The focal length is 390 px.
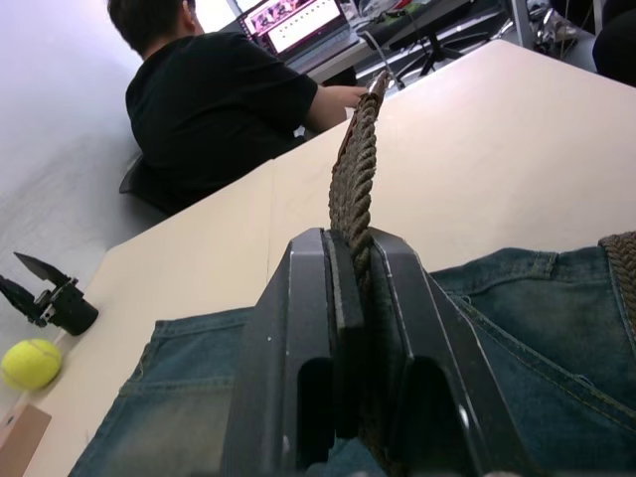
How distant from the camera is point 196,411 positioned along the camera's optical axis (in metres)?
0.344

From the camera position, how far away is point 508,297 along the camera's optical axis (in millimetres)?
254

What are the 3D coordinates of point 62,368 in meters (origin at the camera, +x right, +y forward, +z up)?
(-0.360, 0.542, -0.187)

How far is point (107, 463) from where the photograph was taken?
348mm

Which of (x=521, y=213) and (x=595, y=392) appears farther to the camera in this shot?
(x=521, y=213)

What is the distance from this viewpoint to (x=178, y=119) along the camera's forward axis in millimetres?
909

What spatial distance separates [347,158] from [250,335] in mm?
57

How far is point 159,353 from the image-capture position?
441 mm

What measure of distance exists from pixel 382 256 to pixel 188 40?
3.453 ft

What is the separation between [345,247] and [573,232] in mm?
272

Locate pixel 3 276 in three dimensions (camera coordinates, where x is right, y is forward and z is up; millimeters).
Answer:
(-449, 549, -59)

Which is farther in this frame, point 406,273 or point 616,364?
point 616,364

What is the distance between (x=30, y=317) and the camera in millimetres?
558

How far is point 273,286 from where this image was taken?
0.071 m

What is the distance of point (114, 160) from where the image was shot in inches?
36.52

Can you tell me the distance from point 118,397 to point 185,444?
138 millimetres

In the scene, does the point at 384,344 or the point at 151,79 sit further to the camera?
the point at 151,79

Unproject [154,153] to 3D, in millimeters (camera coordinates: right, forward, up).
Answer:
(-386, 925, 198)

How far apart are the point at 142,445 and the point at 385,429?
0.361m

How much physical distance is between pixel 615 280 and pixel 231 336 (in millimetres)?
330

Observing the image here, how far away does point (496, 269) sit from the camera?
27.6cm

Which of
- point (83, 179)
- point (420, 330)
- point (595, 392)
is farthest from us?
point (83, 179)

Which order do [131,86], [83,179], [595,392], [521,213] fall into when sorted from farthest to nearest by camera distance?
[131,86]
[83,179]
[521,213]
[595,392]
